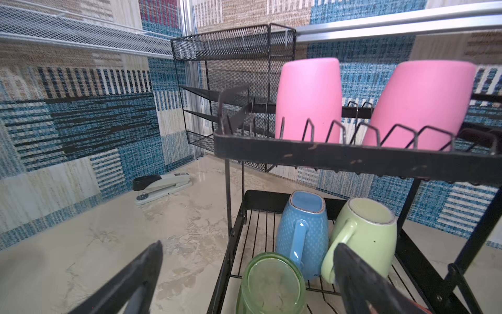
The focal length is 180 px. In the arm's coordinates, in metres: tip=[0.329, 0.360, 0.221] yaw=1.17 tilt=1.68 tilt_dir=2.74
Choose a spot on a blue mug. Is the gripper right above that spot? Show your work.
Blue mug: pixel (302, 231)
Spot straight below the gripper: below the picture
Offset right in the picture ≈ 0.072 m
Offset up in the picture ≈ 0.116 m
Picture right, in the arm's axes = (cos(yaw), sin(yaw)) = (cos(1.17), sin(1.17)) = (0.390, 0.921)
Picture up, in the arm's axes = (-sin(yaw), cos(yaw)) = (-0.921, 0.390)
Move = offset right * picture right + offset up * picture up = 0.072 * (0.390, 0.921) + 0.116 * (-0.921, 0.390) = (-0.079, 0.112) m
New position = tip + move = (0.329, 0.360) + (-0.079, 0.112) = (0.250, 0.472) m
Length of the move = sqrt((-0.079)^2 + 0.112^2) = 0.137 m
Lined up (within 0.02 m)? 0.137 >= 0.02, so no
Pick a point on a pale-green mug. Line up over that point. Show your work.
Pale-green mug: pixel (365, 228)
Spot straight below the gripper: below the picture
Offset right in the picture ≈ 0.153 m
Offset up in the picture ≈ 0.115 m
Picture right, in the arm's axes = (cos(yaw), sin(yaw)) = (cos(1.17), sin(1.17)) = (0.390, 0.921)
Picture up, in the arm's axes = (-sin(yaw), cos(yaw)) = (-0.921, 0.390)
Move = offset right * picture right + offset up * picture up = 0.153 * (0.390, 0.921) + 0.115 * (-0.921, 0.390) = (-0.046, 0.186) m
New position = tip + move = (0.329, 0.360) + (-0.046, 0.186) = (0.283, 0.546) m
Length of the move = sqrt((-0.046)^2 + 0.186^2) = 0.192 m
Lined up to begin with (within 0.02 m)? 0.192 >= 0.02, so no
